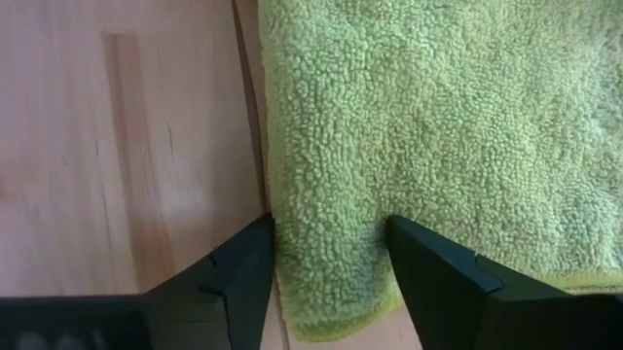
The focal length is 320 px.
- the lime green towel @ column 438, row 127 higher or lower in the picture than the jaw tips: higher
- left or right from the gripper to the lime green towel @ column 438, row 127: right
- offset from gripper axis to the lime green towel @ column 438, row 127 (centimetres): 3.5 to the right, 3.2 up
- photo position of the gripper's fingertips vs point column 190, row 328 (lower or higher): higher
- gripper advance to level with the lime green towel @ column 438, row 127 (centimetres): 1.5
